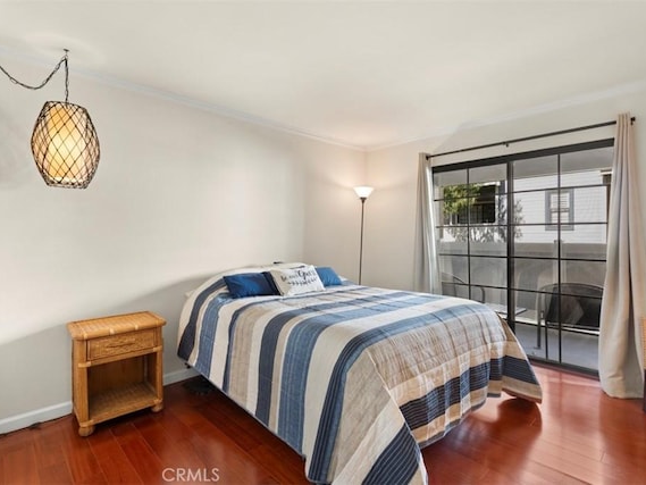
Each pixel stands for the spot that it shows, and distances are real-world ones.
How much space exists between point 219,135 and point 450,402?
2.83 meters

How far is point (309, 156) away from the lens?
4.04 meters

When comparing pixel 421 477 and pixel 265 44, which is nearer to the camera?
pixel 421 477

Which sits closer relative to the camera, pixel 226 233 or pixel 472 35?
pixel 472 35

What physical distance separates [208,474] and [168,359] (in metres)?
1.35

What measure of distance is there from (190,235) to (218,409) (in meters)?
1.42

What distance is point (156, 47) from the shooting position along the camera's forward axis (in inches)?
88.5

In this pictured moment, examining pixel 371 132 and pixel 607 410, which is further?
pixel 371 132

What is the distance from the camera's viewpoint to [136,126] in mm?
2806

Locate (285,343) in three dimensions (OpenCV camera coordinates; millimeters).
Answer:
(-205, 558, 1962)

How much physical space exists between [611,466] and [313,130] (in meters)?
3.58

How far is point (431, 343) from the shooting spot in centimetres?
198

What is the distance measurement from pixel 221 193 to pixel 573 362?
3.56 m

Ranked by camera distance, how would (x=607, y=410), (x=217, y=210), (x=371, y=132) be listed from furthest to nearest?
(x=371, y=132) → (x=217, y=210) → (x=607, y=410)

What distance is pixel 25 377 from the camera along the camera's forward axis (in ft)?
7.81

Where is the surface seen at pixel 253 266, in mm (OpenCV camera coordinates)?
(-664, 230, 3441)

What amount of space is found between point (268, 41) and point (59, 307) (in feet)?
7.38

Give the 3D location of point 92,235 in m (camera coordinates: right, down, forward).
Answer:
(-1.66, -0.05, 2.61)

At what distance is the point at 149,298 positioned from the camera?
2.88m

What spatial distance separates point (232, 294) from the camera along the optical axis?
8.95 ft

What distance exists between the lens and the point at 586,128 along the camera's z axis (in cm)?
292

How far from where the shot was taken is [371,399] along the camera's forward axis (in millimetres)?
1588

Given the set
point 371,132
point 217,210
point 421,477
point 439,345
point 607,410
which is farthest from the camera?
point 371,132
